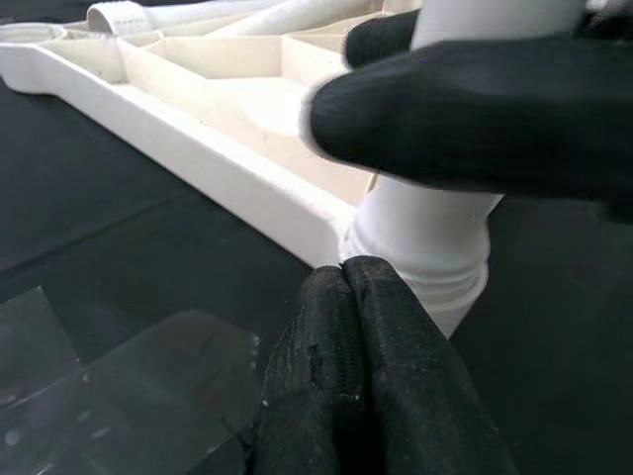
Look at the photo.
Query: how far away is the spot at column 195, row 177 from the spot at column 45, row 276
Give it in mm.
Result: Estimated: 98 mm.
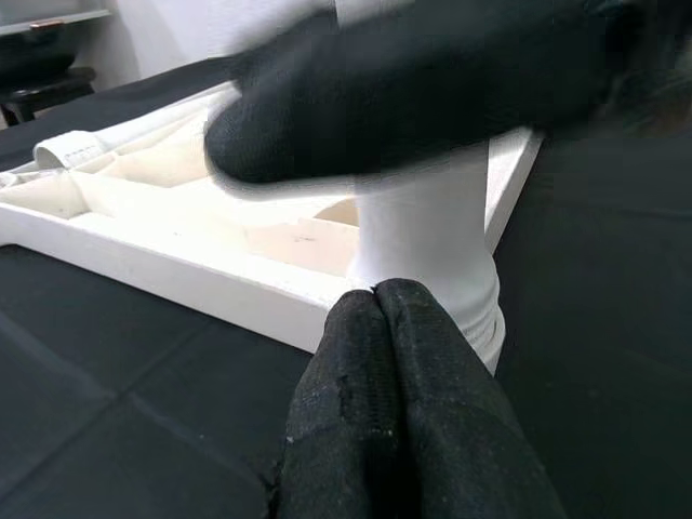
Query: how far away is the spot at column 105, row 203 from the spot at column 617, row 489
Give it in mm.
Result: Estimated: 302 mm.
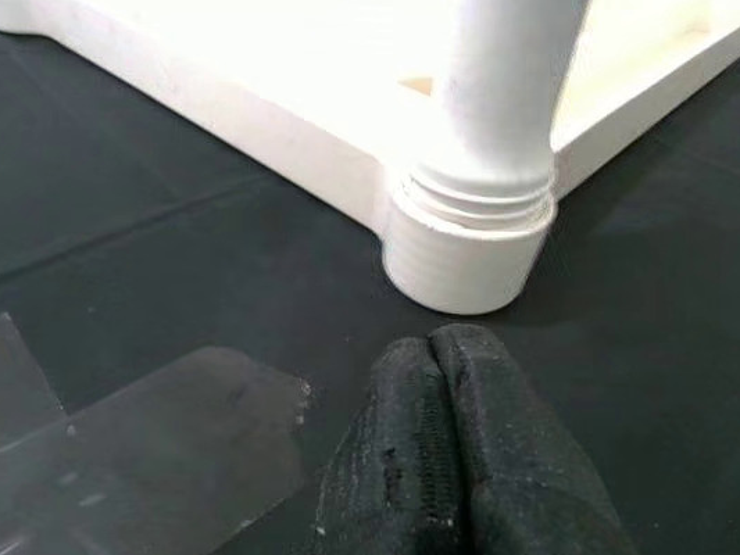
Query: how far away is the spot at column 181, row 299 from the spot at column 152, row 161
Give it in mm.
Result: Estimated: 106 mm.
